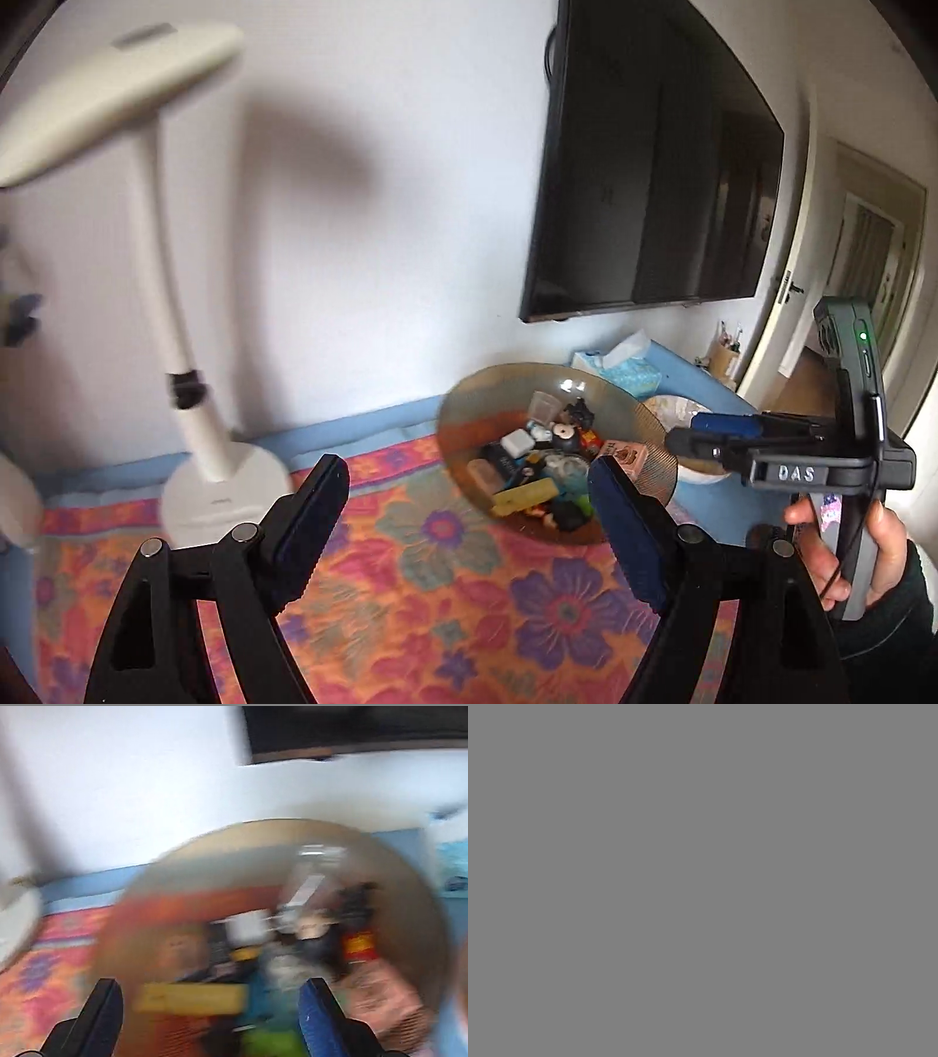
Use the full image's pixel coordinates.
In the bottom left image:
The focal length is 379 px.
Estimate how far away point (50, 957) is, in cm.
39.2
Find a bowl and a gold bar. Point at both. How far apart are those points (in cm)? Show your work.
Bowl: at (419, 896), depth ≈ 25.8 cm
Gold bar: at (191, 998), depth ≈ 28.4 cm
Offset across the image ≈ 19.0 cm
Depth offset = 28.4 − 25.8 = 2.6 cm
Straight-line distance = √(offset across the image² + depth offset²) = √(19.0² + 2.6²) = 19.2 cm
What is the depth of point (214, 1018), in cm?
27.5
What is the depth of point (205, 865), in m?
0.365
